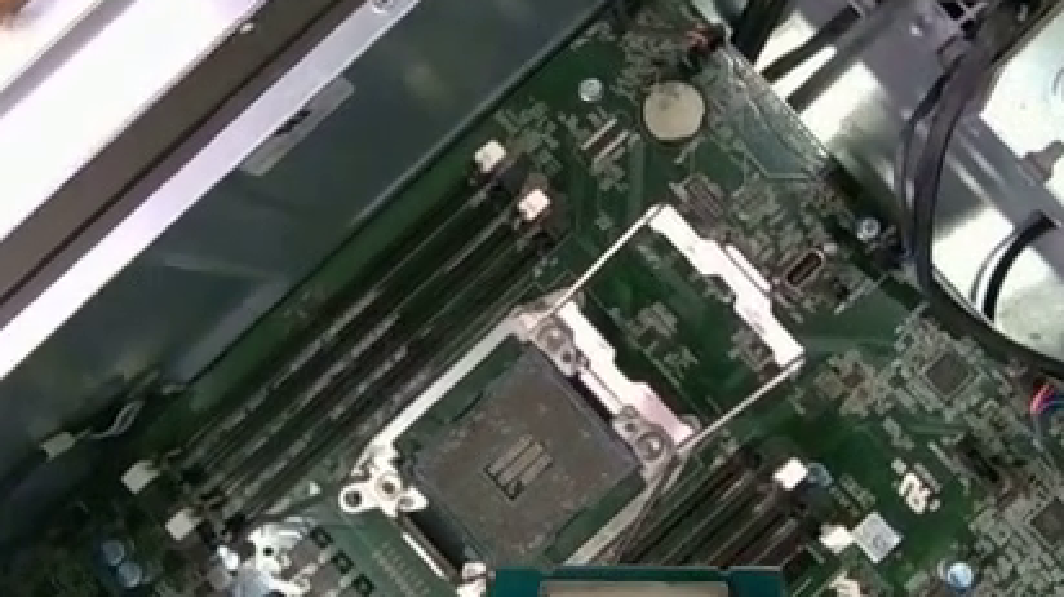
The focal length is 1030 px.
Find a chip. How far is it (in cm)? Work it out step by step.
Pixel: (530, 458)
Opposite edges: (457, 528), (590, 406)
Size in pixels = sqrt((590 - 457)^2 + (528 - 406)^2) = 180 px
True size ≈ 5.7 cm
Depth = focal length * true size / size in pixels = 1030 * 5.7 / 180 = 32.6 cm
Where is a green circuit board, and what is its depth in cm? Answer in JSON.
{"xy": [931, 536], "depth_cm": 32.8}
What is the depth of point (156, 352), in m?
0.295
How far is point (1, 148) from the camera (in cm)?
35.4
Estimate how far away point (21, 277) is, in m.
0.183
